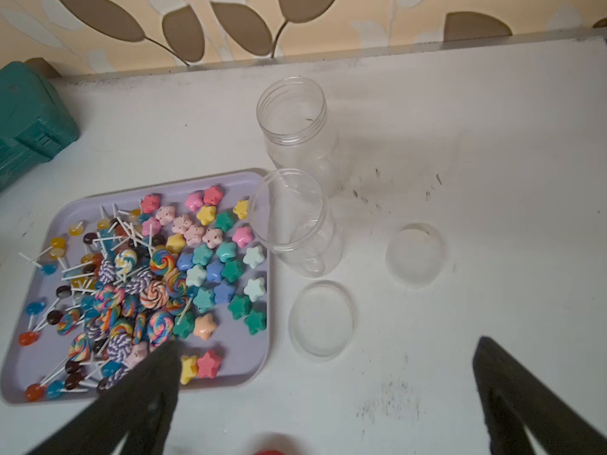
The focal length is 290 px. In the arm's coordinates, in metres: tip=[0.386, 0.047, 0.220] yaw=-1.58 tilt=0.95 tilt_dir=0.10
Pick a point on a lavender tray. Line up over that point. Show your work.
Lavender tray: at (241, 347)
Where the gripper would land: (355, 355)
Error right in the image: about -0.118 m
Error up in the image: about 0.005 m
Image right, in the arm's axes = (cos(yaw), sin(yaw)) = (cos(-1.58), sin(-1.58)) = (-0.009, -1.000)
Image up, in the arm's axes = (-sin(yaw), cos(yaw)) = (1.000, -0.009)
Move = error right * image right + error up * image up = -0.118 * (-0.009, -1.000) + 0.005 * (1.000, -0.009) = (0.006, 0.118) m
Target = tip + move = (0.386, 0.047) + (0.006, 0.118) = (0.392, 0.165) m
Distance to move = sqrt(0.006^2 + 0.118^2) = 0.118 m
Already lined up (within 0.02 m)? 0.118 >= 0.02, so no
